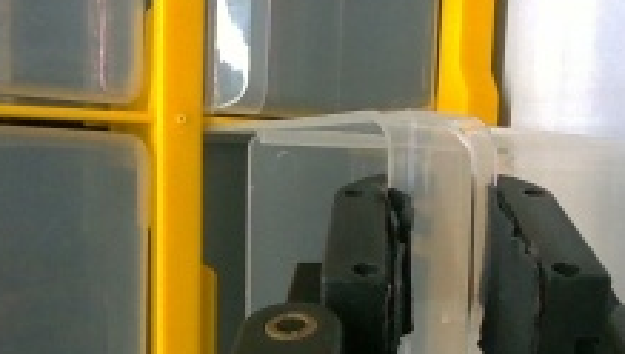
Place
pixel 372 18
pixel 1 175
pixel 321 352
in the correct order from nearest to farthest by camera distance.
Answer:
pixel 321 352
pixel 1 175
pixel 372 18

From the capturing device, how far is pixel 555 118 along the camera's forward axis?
194mm

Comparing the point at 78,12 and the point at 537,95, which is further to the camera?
the point at 537,95

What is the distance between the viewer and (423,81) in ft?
0.682

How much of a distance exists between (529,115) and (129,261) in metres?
0.133

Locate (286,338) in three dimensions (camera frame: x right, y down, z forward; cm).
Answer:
(-0.3, 1.9, 7.1)

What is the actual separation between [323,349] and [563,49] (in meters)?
0.158

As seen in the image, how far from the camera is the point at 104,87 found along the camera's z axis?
0.164 metres

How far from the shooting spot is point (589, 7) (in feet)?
0.602

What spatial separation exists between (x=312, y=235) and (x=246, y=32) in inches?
2.38

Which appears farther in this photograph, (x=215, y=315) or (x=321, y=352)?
(x=215, y=315)

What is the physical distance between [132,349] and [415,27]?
131 millimetres

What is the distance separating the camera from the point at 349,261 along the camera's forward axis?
8.2cm

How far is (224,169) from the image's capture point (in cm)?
17.3

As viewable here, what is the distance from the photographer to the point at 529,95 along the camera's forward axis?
0.204 metres

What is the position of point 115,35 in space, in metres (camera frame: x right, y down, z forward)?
(-0.049, -0.035, 0.164)

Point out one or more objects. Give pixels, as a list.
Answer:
- clear drawer [438,295]

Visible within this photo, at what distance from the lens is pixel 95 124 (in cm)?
16.4
